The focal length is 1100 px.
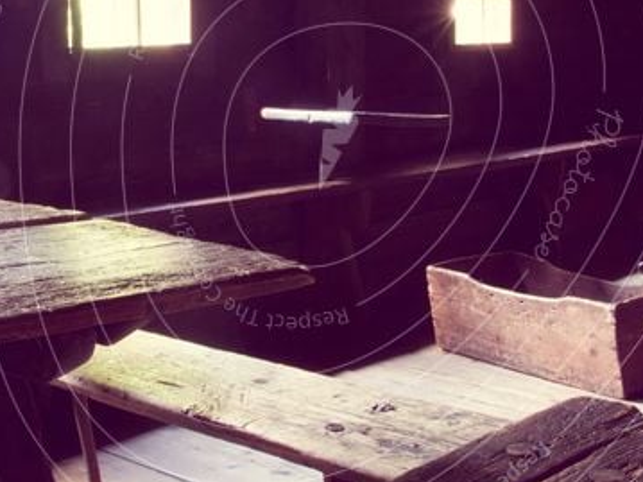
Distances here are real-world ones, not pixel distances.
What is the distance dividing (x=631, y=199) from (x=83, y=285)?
21.5 ft

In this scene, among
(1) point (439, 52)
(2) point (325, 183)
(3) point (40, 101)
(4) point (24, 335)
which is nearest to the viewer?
(4) point (24, 335)

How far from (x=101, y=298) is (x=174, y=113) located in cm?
322

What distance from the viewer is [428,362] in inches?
185

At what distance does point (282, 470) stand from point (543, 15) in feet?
15.1

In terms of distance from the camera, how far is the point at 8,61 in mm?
4040

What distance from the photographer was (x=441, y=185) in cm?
644

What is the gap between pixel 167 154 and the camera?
4.72 metres

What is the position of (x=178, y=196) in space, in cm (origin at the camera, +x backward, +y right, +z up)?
(-467, -61, 19)

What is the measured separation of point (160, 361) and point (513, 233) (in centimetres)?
479

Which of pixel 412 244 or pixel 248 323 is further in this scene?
pixel 412 244

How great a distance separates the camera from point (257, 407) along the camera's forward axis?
2249mm

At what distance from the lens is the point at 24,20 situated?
4.06 m

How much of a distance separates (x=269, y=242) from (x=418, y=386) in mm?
1207

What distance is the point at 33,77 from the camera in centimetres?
413

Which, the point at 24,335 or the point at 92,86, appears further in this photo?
the point at 92,86

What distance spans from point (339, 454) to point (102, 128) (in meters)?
2.73

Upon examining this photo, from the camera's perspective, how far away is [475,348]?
15.2 ft

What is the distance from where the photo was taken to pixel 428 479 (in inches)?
69.0

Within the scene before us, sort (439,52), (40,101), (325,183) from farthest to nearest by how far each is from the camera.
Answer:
(439,52), (325,183), (40,101)

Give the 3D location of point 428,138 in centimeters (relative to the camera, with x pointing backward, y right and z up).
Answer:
(-631, 62, 59)

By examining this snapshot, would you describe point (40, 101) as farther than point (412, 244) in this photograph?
No

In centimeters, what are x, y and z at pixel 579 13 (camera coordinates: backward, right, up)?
(-754, 179, 158)
